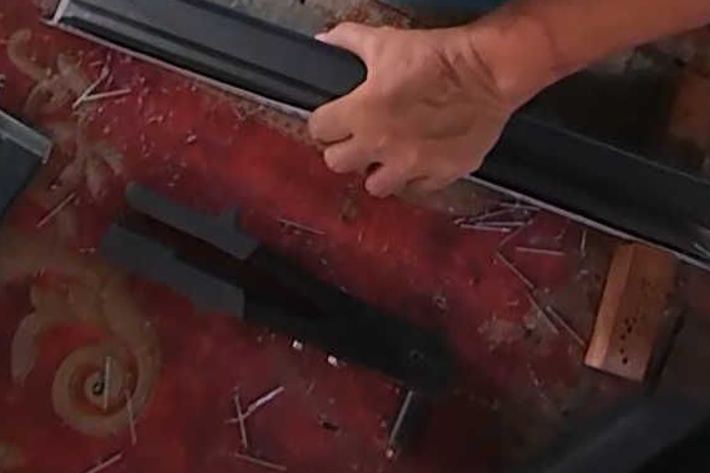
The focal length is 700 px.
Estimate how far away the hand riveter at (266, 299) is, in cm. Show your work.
Edges: (125, 189), (434, 395)
Physical span ≈ 25.1 cm
Apparent span = √((434 - 125)² + (395 - 189)²) = 371 px
Depth = focal length · physical span / apparent span = 700 · 25.1 / 371 = 47.4 cm
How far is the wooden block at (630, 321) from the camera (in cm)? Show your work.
Edges: (649, 246), (614, 375)
Physical span ≈ 9.0 cm
Apparent span = √((649 - 614)² + (375 - 246)²) = 134 px
Depth = focal length · physical span / apparent span = 700 · 9.0 / 134 = 47.0 cm
